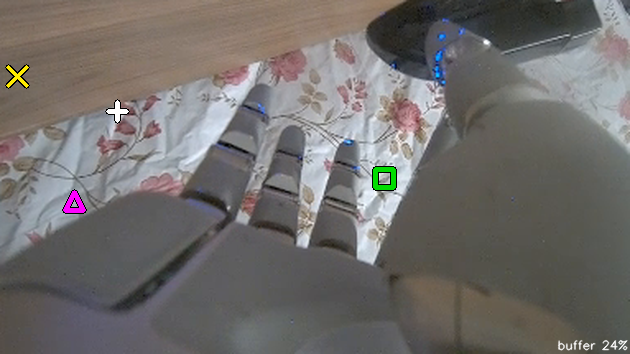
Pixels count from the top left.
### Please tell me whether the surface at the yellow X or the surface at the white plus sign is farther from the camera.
The surface at the white plus sign

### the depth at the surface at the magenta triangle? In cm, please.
52 cm

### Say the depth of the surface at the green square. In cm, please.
58 cm

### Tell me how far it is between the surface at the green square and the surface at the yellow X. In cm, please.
44 cm

